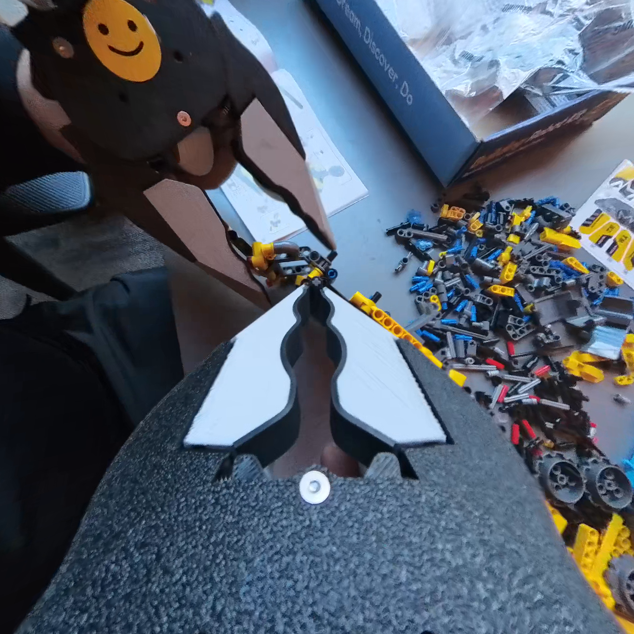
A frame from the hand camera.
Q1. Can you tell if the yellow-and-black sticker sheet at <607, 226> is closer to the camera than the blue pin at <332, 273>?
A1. no

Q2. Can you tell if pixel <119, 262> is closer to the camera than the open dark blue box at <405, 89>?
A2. no

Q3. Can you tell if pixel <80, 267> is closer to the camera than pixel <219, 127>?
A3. no

